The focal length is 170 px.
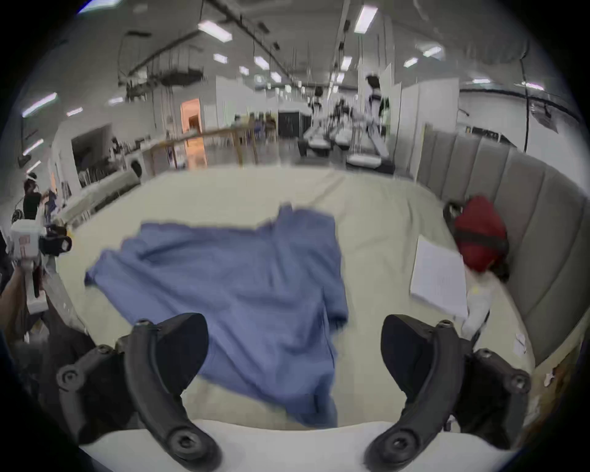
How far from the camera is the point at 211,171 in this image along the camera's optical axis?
41.01 inches

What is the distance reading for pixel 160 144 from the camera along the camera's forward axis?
1.716 m

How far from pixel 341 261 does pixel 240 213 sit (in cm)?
34.9

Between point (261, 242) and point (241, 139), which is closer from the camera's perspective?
point (261, 242)

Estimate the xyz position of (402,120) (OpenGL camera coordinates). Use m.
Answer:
(2.204, 2.368, -2.614)

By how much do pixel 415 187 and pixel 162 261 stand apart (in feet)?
3.641

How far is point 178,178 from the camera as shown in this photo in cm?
100.4

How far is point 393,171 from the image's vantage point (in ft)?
6.915

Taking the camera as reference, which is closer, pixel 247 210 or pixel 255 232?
pixel 255 232

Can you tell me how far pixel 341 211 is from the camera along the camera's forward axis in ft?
1.765

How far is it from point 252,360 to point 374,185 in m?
0.837

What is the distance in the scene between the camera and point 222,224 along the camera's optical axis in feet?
1.575

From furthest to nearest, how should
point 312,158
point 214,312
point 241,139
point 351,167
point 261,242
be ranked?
point 241,139 > point 312,158 > point 351,167 > point 261,242 > point 214,312

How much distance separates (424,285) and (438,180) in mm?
683

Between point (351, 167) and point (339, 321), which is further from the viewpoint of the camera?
point (351, 167)

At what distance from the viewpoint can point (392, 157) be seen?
3317mm

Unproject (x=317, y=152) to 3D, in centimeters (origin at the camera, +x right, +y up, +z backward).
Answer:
(49.2, 182.1, -347.9)

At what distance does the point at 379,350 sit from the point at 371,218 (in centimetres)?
39.3

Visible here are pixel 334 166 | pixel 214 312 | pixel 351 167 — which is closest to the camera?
pixel 214 312

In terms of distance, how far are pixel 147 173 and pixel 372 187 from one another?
3.106 metres

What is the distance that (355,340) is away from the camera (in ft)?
0.731

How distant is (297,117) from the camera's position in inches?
262.84

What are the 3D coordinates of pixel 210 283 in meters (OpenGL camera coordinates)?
(-0.161, -0.090, -0.299)
